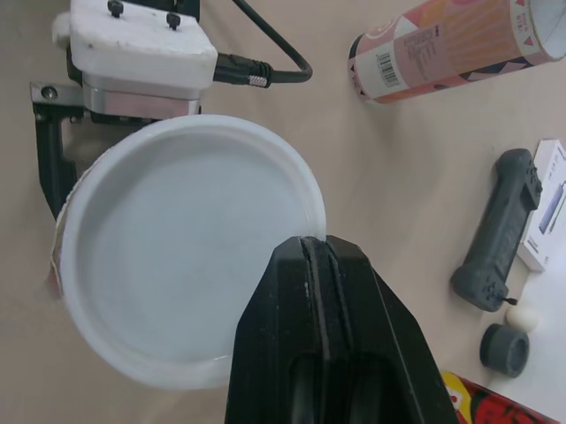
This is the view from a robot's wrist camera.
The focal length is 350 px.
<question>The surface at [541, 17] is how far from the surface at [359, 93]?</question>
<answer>0.144m.</answer>
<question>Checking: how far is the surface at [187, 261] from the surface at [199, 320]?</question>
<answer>0.017m.</answer>
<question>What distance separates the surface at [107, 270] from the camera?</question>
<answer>0.084m.</answer>
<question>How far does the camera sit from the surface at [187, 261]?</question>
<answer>0.096m.</answer>
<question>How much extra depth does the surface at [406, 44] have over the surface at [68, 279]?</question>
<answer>0.184m.</answer>
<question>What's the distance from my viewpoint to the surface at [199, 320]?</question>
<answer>0.096m.</answer>
